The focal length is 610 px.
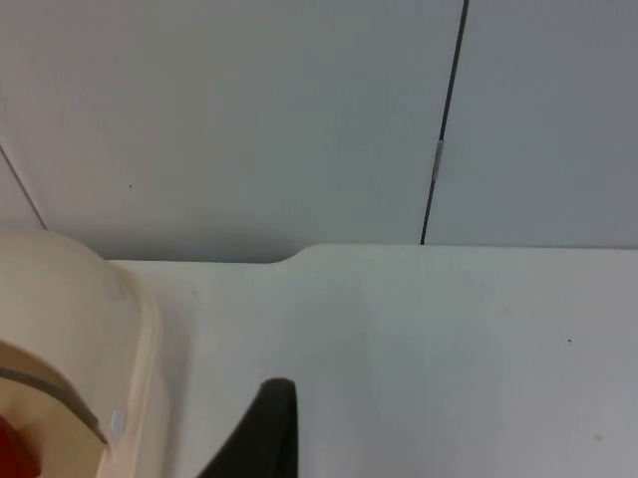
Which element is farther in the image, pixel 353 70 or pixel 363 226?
pixel 363 226

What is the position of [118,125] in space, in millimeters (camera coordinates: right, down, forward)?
(-173, -114, 531)

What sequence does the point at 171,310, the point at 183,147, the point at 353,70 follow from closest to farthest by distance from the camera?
the point at 353,70 < the point at 183,147 < the point at 171,310

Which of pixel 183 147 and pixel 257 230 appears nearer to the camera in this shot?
pixel 183 147

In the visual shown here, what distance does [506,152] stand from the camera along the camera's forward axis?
0.535 m

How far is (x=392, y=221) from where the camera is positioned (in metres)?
0.618

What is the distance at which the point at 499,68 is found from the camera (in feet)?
1.524

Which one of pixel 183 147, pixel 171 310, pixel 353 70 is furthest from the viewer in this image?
pixel 171 310

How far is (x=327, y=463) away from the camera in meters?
0.499

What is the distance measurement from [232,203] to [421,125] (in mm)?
205

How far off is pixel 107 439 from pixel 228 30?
0.966ft

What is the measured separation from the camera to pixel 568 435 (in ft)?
1.671

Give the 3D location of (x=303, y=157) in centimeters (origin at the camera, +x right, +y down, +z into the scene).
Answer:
(-1.3, -9.0, 55.1)

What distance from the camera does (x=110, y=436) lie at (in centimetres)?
36.1

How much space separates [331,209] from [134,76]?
22.2 centimetres

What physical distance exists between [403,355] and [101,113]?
13.45 inches

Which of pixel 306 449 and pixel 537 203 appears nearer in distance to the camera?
pixel 306 449

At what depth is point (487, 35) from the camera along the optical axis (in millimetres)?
442

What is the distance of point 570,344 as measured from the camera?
566 mm

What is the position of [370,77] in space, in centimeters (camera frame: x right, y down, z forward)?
(4.1, -14.0, 47.6)

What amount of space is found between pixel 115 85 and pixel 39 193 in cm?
17.8

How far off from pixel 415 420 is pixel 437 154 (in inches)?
9.15

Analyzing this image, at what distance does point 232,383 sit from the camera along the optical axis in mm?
549
